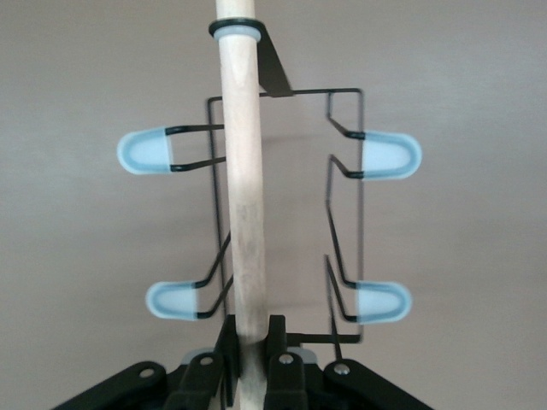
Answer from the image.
the handle located at [244, 188] z distance from camera: 5.0 inches
the spot at pixel [474, 358] distance from lens: 18.9 inches
the spot at pixel [192, 196] depth from viewpoint: 19.0 inches
